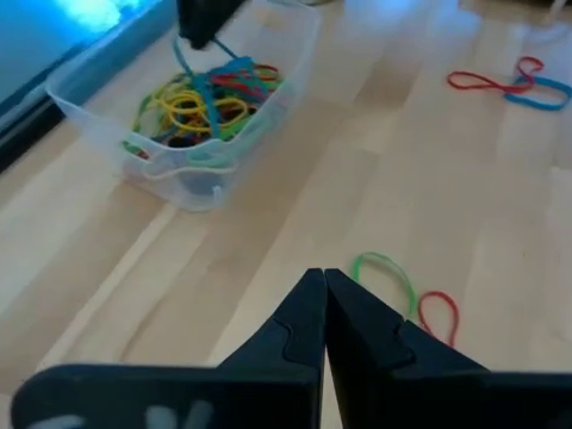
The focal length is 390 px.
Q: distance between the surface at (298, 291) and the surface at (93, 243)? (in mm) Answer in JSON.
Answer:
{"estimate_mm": 249}
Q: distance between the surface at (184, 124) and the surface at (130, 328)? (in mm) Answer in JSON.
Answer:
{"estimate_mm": 174}
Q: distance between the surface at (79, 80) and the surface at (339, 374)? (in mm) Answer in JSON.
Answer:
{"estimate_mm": 411}
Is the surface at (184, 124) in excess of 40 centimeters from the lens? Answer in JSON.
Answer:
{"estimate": false}
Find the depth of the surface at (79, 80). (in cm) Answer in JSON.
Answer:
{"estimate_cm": 38.4}
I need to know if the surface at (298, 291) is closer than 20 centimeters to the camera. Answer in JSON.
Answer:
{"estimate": true}
